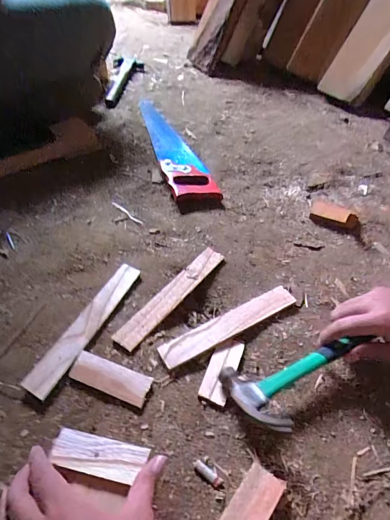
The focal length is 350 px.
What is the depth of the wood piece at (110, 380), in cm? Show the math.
Edges: (74, 362), (147, 393)
Real span ≈ 10.0 cm
Apparent span = sqrt((147 - 74)^2 + (393 - 362)^2) = 79 px
Distance from the camera = focal length * real span / apparent span = 350 * 10.0 / 79 = 44.3 cm
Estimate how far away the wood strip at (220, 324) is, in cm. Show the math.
Edges: (162, 361), (290, 293)
Real span ≈ 20.7 cm
Apparent span = sqrt((290 - 162)^2 + (361 - 293)^2) = 145 px
Distance from the camera = focal length * real span / apparent span = 350 * 20.7 / 145 = 50.0 cm
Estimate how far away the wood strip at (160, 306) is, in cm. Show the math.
Edges: (120, 346), (215, 251)
Real span ≈ 20.2 cm
Apparent span = sqrt((215 - 120)^2 + (346 - 251)^2) = 134 px
Distance from the camera = focal length * real span / apparent span = 350 * 20.2 / 134 = 52.8 cm
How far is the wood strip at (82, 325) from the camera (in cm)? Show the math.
Edges: (129, 266), (30, 393)
Real span ≈ 22.3 cm
Apparent span = sqrt((129 - 30)^2 + (393 - 266)^2) = 161 px
Distance from the camera = focal length * real span / apparent span = 350 * 22.3 / 161 = 48.5 cm
